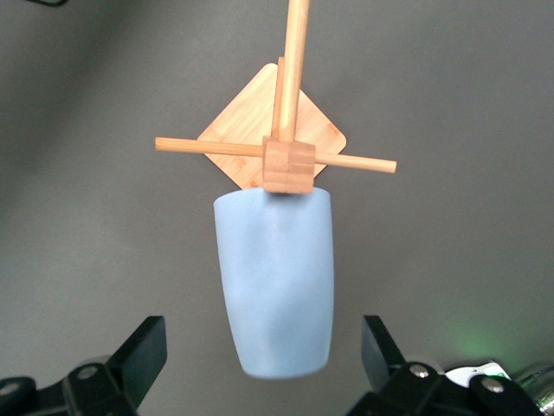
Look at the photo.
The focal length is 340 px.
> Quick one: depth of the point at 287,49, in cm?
16.8 cm
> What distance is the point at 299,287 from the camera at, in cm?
19.1 cm
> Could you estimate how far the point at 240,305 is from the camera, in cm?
19.9 cm
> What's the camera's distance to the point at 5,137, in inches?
18.7 in
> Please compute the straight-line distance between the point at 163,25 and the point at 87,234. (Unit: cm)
32.6 cm
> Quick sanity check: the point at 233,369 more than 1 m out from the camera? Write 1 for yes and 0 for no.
0
